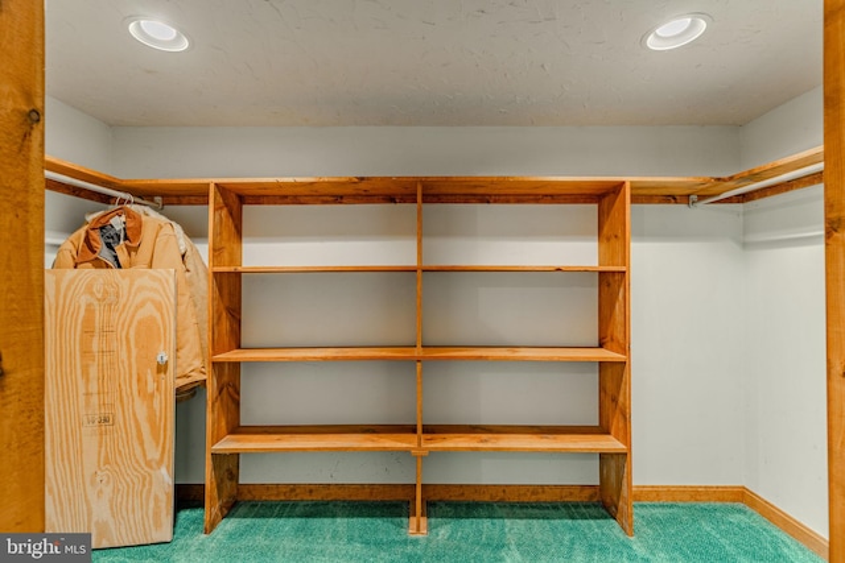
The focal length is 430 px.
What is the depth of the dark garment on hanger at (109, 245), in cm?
220.1
